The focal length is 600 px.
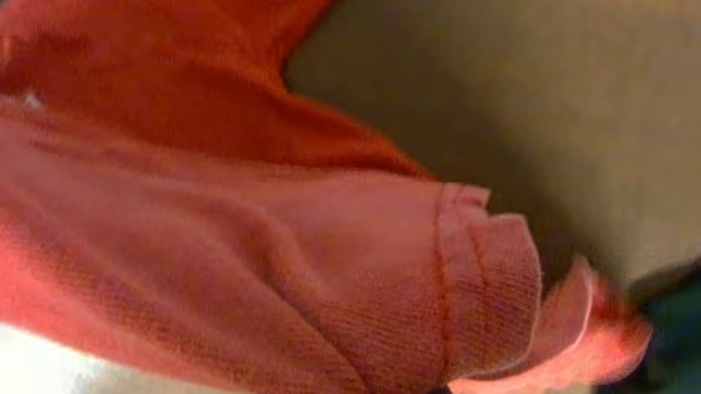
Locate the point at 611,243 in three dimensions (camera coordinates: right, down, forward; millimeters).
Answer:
(169, 30, 380)

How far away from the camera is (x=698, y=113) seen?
0.365m

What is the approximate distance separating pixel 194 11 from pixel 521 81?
0.265 m

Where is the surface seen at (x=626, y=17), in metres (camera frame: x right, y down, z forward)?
(0.184, -0.119, 0.382)

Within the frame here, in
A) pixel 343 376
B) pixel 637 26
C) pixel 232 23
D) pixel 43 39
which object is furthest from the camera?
pixel 43 39

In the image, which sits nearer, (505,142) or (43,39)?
(505,142)

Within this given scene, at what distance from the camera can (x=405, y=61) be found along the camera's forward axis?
1.417 feet

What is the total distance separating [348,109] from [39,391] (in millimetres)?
360

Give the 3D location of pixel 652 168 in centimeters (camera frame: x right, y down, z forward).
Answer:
(19.4, -1.8, 37.3)

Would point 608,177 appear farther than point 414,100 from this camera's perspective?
No

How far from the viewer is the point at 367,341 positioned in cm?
9.2

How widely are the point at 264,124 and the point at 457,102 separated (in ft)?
0.477

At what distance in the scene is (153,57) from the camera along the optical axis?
485mm

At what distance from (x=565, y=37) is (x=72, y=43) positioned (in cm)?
39.7

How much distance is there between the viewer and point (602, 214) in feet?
1.254

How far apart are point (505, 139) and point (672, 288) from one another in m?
0.141

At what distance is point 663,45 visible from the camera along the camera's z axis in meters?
0.373

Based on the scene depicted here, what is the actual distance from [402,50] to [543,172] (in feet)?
0.442

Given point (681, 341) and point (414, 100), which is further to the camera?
point (414, 100)

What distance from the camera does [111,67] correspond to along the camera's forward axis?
0.494 m

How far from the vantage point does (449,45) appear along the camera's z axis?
0.422m

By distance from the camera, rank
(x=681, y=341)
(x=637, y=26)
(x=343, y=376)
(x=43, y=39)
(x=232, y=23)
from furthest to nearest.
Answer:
(x=43, y=39) > (x=232, y=23) > (x=637, y=26) > (x=681, y=341) > (x=343, y=376)

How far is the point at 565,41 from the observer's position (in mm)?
394
